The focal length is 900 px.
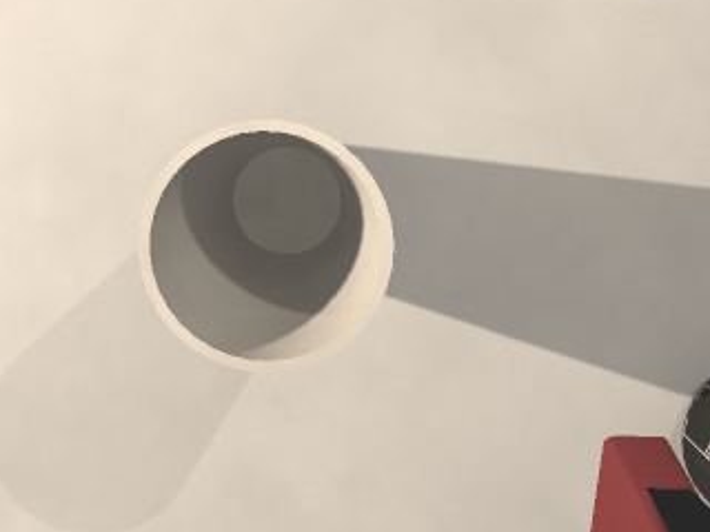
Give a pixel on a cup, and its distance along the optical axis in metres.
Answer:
[265,244], 0.334 metres

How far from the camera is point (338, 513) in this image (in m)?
0.36

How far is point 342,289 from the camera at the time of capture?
26.5 centimetres

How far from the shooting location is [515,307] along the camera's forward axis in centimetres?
34.4

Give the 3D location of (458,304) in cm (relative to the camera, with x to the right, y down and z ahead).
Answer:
(3.9, 1.4, 34.4)

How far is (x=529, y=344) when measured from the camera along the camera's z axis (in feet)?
1.14

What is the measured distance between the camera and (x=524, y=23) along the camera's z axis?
32.4 cm

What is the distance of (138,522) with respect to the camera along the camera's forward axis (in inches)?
14.07

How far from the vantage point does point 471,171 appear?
334 mm

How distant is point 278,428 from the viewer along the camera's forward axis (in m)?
0.35

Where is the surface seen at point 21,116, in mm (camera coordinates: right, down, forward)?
(-124, -56, 327)

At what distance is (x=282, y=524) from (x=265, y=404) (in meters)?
0.05
